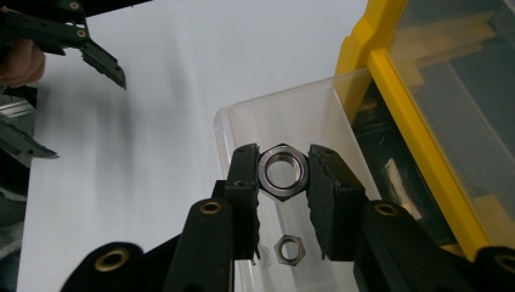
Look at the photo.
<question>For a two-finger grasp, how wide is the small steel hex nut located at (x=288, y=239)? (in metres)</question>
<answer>0.020 m</answer>
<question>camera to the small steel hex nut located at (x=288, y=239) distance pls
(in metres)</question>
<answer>0.193 m</answer>
